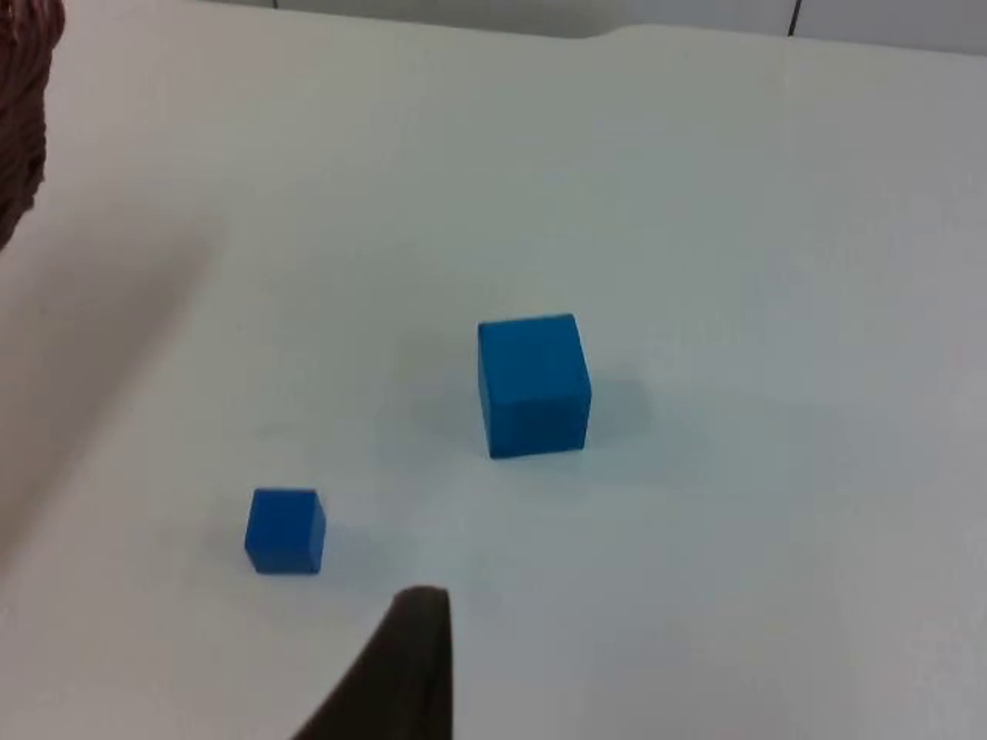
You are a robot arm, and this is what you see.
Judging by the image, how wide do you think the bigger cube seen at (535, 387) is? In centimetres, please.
5.4 centimetres
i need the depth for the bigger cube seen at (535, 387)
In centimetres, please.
44.1 centimetres
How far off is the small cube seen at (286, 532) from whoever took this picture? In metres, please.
0.419 metres
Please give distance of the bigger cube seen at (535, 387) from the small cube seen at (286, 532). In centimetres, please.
13.1 centimetres
